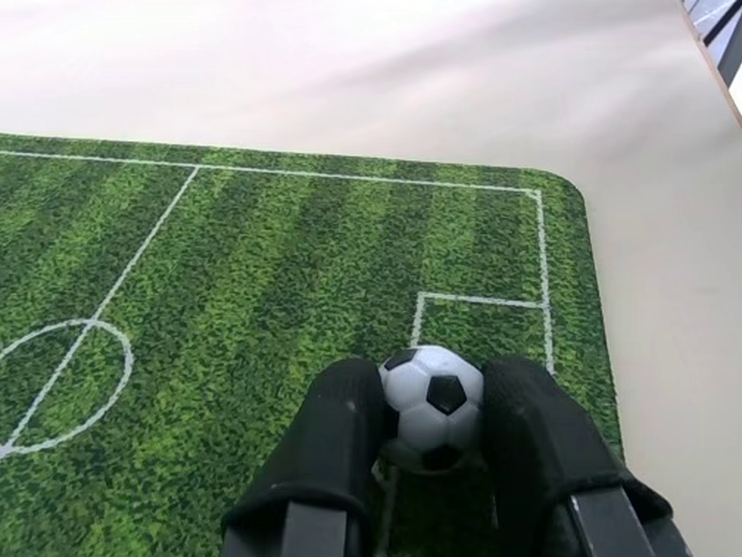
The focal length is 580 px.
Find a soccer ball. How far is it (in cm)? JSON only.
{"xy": [432, 404], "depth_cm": 9.2}
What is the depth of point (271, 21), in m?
0.286
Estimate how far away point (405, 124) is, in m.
0.204
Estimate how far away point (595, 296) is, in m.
0.136
